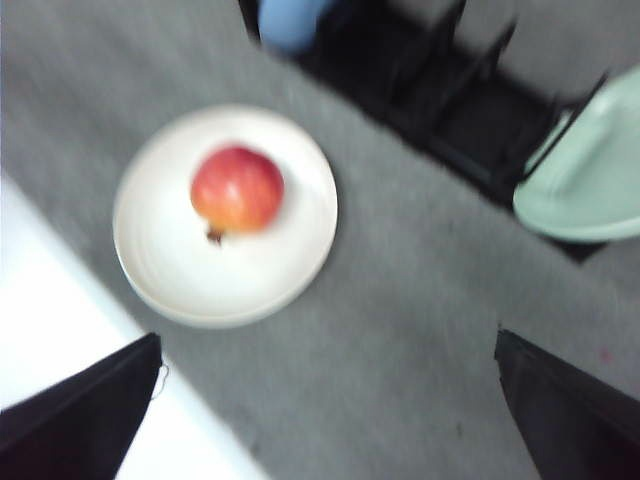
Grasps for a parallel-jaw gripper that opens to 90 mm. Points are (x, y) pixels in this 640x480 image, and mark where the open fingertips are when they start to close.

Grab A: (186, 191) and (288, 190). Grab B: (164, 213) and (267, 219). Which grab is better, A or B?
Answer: A

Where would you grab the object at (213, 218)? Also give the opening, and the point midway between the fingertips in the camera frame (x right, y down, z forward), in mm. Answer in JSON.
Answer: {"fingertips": [[186, 196], [289, 183]], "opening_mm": 90, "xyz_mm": [-79, -42, 393]}

